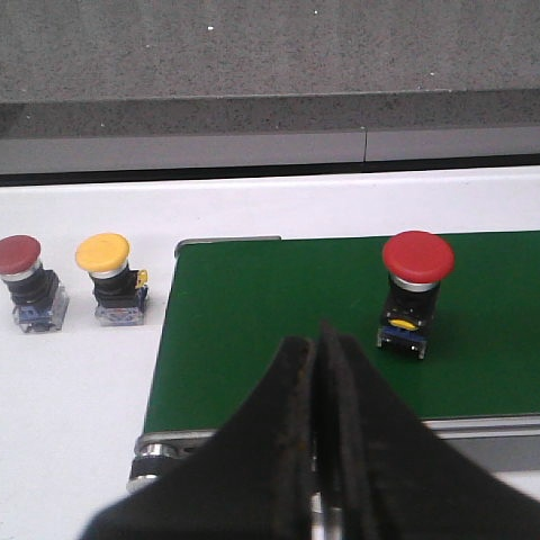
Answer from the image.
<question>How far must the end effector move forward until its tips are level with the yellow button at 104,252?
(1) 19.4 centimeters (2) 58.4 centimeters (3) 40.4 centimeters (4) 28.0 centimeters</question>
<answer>4</answer>
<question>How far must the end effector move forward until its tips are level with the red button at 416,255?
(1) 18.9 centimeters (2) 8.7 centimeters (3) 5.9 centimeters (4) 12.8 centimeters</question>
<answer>1</answer>
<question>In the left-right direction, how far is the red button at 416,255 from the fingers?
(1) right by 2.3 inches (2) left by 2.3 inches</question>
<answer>1</answer>
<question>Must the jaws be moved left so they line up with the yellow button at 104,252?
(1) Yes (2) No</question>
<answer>1</answer>
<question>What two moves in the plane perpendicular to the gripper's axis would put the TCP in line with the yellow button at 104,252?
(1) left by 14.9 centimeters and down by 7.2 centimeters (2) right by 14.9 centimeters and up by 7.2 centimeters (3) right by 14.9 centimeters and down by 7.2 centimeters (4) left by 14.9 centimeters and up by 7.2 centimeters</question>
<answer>1</answer>
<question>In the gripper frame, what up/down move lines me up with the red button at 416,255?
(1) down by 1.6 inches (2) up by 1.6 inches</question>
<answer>1</answer>
